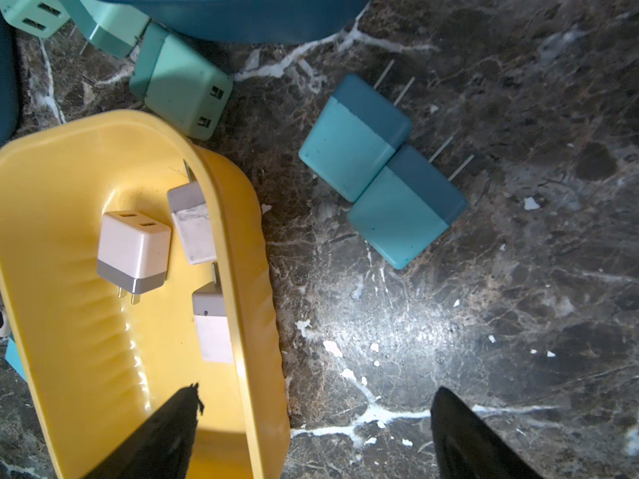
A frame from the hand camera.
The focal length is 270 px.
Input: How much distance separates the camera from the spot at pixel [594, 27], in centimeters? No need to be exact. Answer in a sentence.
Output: Seen from the camera, the spot at pixel [594, 27] lies at a depth of 13 cm.
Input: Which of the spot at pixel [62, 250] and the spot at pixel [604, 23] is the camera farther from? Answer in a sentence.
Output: In terms of distance to the camera, between the spot at pixel [62, 250] and the spot at pixel [604, 23] the larger belongs to the spot at pixel [62, 250].
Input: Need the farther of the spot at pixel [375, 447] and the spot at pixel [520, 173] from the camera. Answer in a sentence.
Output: Of the two, the spot at pixel [375, 447] and the spot at pixel [520, 173], the farther is the spot at pixel [375, 447].
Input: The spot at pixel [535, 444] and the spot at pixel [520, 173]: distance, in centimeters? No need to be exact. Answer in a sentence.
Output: The distance separating the spot at pixel [535, 444] and the spot at pixel [520, 173] is roughly 15 cm.
